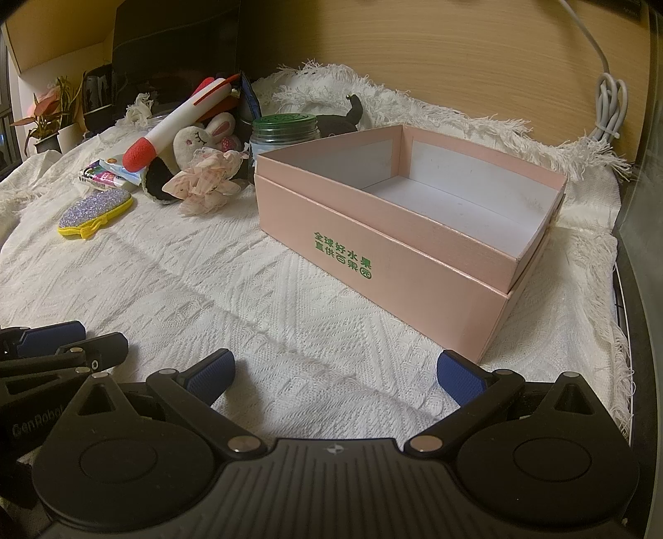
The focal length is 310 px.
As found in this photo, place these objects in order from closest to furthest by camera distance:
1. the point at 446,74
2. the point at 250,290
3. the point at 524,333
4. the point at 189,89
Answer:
the point at 524,333, the point at 250,290, the point at 446,74, the point at 189,89

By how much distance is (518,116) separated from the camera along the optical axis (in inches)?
11.27

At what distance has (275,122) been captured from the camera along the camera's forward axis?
25.7 centimetres

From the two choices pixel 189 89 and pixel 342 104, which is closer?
pixel 342 104

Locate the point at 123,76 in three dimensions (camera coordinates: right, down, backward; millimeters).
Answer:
(-584, -582, -562)

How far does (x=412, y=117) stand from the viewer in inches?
13.41

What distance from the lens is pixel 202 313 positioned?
18.3cm

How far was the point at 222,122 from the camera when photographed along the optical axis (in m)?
0.317

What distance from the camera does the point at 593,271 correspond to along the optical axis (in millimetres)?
199

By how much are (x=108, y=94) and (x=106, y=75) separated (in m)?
0.074

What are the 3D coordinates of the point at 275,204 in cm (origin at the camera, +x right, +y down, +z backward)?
(-4.3, -6.1, -22.2)

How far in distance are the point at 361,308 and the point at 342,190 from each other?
0.071 meters

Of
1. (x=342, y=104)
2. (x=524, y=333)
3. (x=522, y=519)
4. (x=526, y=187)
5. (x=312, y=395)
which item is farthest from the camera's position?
(x=342, y=104)

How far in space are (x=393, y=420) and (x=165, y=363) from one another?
0.125 metres

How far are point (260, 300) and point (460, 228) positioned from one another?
178 millimetres

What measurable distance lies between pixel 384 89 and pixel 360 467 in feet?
1.400

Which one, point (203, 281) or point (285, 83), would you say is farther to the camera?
point (285, 83)

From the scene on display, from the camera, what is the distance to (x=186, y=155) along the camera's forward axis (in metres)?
0.288

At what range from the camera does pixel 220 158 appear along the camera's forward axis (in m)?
0.253

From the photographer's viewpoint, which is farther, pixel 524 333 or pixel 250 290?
pixel 250 290

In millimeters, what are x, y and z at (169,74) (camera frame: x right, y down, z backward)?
(-340, -438, -464)

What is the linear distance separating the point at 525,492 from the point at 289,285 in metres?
0.182

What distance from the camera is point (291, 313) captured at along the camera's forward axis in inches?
7.28
